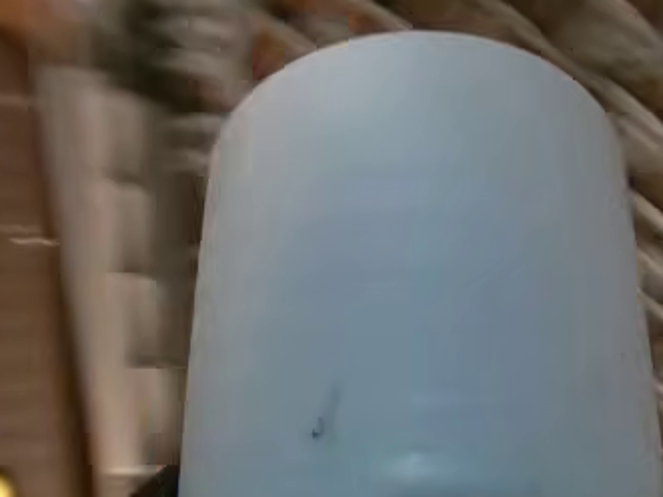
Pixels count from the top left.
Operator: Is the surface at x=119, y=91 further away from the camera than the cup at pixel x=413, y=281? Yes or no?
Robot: Yes.
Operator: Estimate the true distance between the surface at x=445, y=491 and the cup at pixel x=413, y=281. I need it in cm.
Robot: 2.3 centimeters.
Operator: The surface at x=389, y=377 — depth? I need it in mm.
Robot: 71 millimeters.
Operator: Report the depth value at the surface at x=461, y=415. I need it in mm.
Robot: 69 millimeters.
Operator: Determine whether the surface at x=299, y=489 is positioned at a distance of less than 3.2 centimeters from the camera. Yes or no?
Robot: No.
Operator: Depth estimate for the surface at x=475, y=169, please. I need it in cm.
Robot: 8.0 centimeters.
